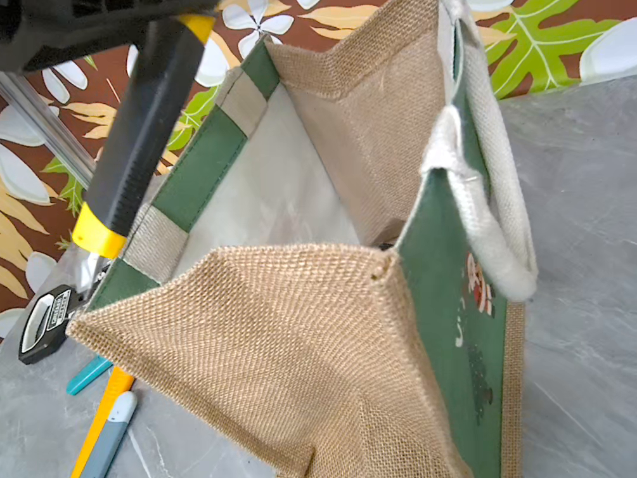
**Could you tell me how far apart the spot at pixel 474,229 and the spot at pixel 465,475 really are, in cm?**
13.5 cm

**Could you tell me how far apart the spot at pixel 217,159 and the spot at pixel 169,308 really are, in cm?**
13.0 cm

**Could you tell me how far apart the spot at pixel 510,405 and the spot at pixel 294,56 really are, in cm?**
28.1 cm

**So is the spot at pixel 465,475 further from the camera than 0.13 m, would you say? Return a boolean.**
true

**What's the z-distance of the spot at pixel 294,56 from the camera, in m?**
0.307 m

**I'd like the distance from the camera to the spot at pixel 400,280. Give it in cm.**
13.0 cm

